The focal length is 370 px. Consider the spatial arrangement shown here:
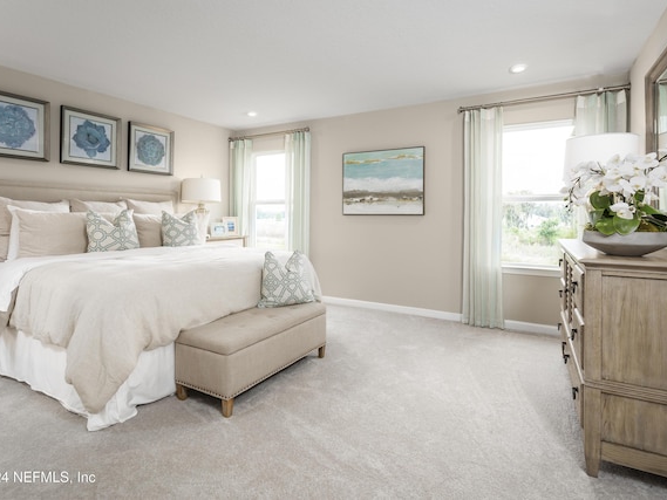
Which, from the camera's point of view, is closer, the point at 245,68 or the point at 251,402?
the point at 251,402

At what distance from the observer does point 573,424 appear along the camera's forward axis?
2042 millimetres

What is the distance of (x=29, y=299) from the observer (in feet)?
7.79

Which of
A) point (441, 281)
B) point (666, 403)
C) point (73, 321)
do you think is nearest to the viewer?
point (666, 403)

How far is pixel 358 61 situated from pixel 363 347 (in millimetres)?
2504

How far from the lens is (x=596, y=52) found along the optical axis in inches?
118

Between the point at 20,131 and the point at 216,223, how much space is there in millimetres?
2364

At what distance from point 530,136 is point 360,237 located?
86.4 inches

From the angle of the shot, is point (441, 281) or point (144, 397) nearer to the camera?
point (144, 397)

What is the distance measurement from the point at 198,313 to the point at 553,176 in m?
3.53

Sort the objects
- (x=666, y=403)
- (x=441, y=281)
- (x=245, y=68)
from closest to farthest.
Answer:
(x=666, y=403), (x=245, y=68), (x=441, y=281)

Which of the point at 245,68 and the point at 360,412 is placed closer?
the point at 360,412

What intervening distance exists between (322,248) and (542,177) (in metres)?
2.73

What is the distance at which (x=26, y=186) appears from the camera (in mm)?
3461

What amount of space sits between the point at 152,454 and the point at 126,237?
2.18m

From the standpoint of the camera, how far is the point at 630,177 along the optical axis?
1583 millimetres

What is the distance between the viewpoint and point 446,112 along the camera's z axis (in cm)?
415

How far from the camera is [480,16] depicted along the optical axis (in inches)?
98.2

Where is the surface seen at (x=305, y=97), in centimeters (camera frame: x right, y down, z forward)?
(-31, -171, 418)

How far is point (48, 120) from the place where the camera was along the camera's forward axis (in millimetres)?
3608

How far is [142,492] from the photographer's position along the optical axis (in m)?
1.55

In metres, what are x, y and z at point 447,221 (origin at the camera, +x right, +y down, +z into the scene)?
(1.29, -0.32, 4.20)

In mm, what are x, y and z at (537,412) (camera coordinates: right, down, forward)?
(1214, 969, 2189)
